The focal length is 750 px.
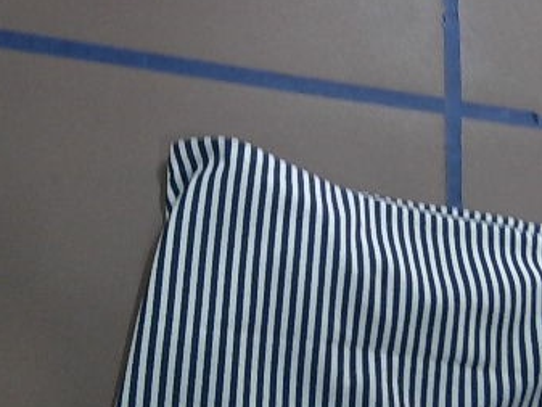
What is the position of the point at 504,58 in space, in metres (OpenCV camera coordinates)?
(0.132, -0.082, 0.417)

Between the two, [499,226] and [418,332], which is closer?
[418,332]

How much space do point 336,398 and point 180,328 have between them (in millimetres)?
79

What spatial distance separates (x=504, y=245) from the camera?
15.01 inches

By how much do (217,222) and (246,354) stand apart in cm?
6.3

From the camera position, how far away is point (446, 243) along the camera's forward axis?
375mm

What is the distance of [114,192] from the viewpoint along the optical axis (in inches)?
14.18

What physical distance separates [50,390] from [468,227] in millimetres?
215

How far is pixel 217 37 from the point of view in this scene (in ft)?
1.285

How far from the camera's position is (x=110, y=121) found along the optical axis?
1.211 ft

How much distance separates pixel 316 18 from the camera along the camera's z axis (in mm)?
404

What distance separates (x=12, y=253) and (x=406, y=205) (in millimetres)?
190

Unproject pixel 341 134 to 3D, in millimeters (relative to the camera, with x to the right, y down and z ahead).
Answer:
(37, -36, 388)

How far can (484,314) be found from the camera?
362 millimetres

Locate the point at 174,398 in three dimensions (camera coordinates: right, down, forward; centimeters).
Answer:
(-4.2, 8.6, 33.5)

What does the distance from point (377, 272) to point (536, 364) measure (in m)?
0.090

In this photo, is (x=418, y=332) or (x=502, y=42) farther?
(x=502, y=42)

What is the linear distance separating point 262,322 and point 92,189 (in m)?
0.102

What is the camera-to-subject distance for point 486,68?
0.413m

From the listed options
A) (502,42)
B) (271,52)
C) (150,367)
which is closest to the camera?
(150,367)

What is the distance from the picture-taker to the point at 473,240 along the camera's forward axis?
0.378m

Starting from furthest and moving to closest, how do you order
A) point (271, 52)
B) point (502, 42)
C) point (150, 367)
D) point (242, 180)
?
1. point (502, 42)
2. point (271, 52)
3. point (242, 180)
4. point (150, 367)

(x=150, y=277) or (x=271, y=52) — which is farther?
(x=271, y=52)
